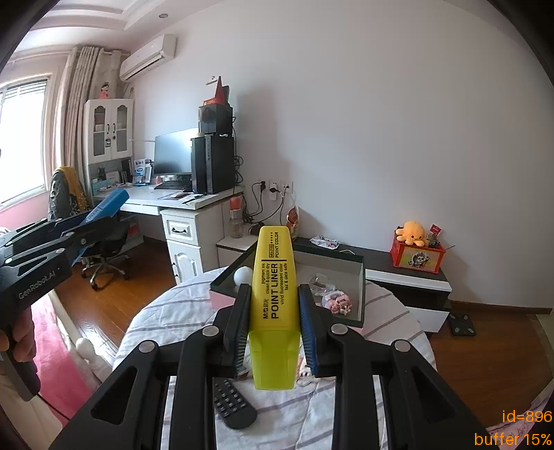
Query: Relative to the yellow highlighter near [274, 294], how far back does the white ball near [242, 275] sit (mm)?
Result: My estimate is 287 millimetres.
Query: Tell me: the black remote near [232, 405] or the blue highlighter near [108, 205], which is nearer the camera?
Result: The nearer one is the blue highlighter.
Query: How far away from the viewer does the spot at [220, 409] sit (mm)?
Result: Roughly 190 millimetres from the viewpoint.
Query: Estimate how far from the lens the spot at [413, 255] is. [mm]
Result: The spot at [413, 255] sits about 1043 millimetres away.
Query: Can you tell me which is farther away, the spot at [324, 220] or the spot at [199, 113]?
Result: The more distant is the spot at [324, 220].
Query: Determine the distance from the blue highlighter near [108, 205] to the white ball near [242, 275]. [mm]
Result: Roughly 280 millimetres in a straight line.
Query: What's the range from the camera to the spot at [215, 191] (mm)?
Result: Estimated at 1270 millimetres.
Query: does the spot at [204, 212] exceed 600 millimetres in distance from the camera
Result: Yes
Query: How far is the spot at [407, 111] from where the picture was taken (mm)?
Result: 941 millimetres.
